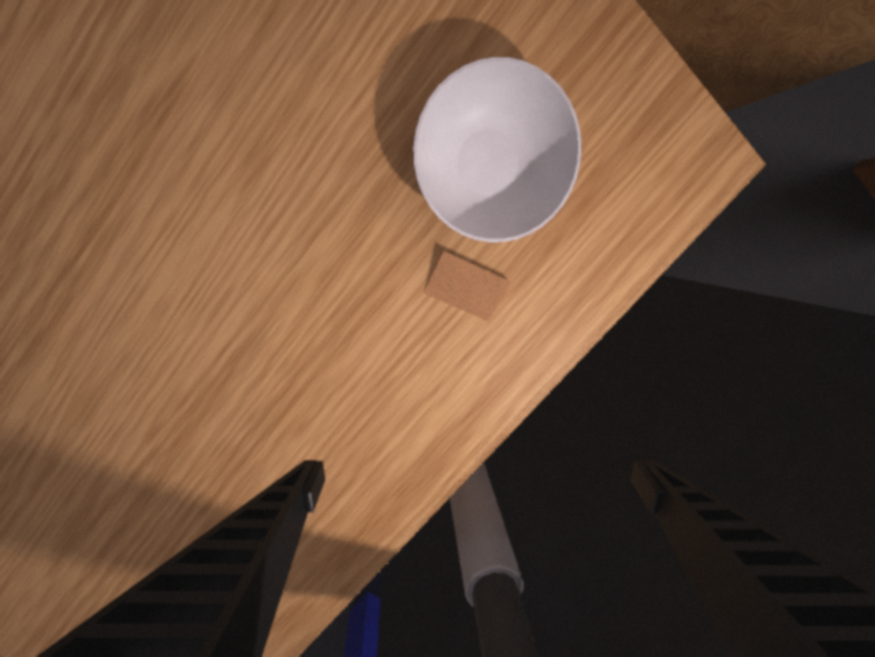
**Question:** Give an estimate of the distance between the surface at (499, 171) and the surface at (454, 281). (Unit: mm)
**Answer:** about 135 millimeters

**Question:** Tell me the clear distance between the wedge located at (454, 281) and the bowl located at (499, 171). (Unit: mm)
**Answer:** about 37 millimeters

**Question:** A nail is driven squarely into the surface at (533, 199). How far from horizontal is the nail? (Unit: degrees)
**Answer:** about 43 deg

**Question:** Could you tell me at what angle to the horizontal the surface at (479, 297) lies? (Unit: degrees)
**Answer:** about 14 deg

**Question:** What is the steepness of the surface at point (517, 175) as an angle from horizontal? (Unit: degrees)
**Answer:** about 7 deg

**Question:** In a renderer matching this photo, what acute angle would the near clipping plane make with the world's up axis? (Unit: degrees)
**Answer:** about 74 deg

